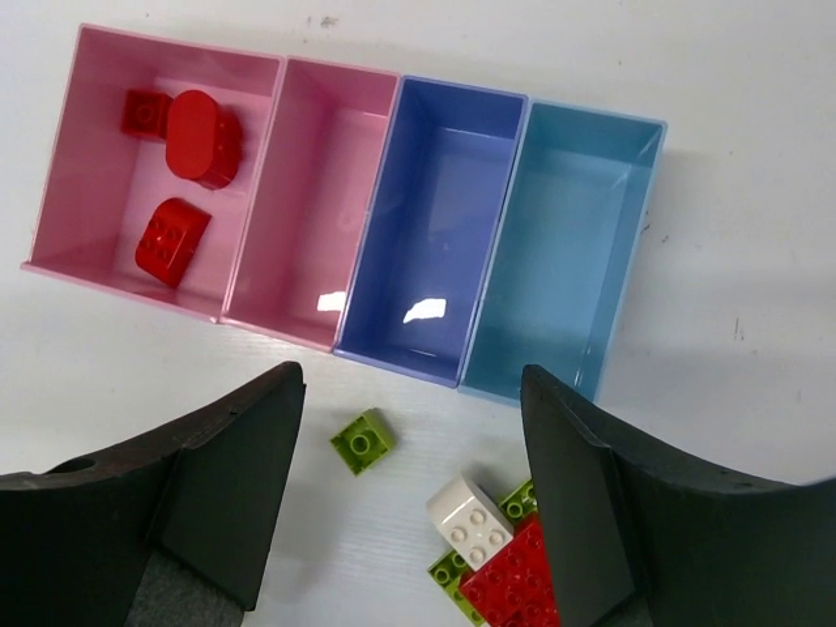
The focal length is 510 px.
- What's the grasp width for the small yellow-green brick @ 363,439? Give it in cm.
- Somewhere near 3.7 centimeters.
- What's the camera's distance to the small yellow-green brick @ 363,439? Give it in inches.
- It's 13.9 inches away.
